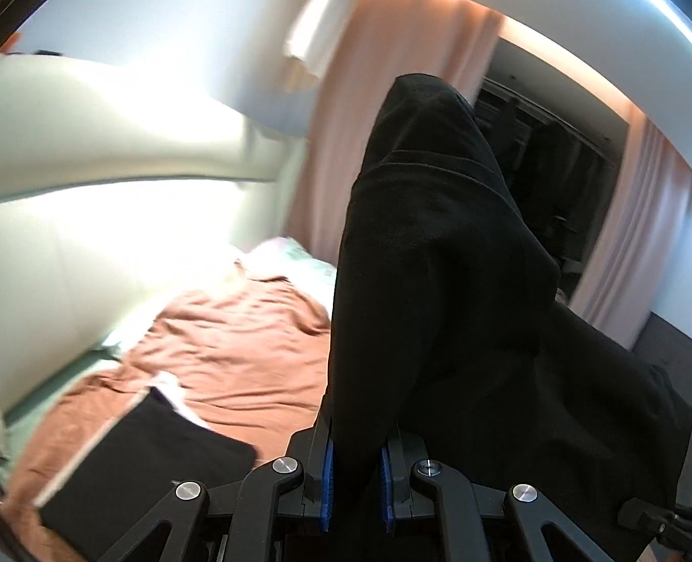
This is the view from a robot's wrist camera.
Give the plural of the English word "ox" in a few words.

The plural is "oxen".

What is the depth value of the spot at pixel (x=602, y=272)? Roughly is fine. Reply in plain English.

The picture puts the spot at pixel (x=602, y=272) at a depth of 1.34m.

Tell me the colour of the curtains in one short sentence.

The curtains are pink.

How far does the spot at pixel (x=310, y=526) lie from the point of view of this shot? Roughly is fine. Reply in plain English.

Measured from the camera, the spot at pixel (x=310, y=526) is 0.06m away.

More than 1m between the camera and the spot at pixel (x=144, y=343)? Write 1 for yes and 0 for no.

0

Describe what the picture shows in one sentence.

A gripper holds up a piece of black fabric in a bedroom, with a bed covered in orange-pink bedding, a pale padded headboard and pink curtains behind it.

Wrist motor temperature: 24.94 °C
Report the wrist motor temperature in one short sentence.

The wrist motor temperature is 24.94 °C.

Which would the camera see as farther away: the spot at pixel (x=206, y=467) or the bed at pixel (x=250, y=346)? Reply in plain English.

Between the bed at pixel (x=250, y=346) and the spot at pixel (x=206, y=467), the one that lies farther from the camera is the bed at pixel (x=250, y=346).

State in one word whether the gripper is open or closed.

Closed

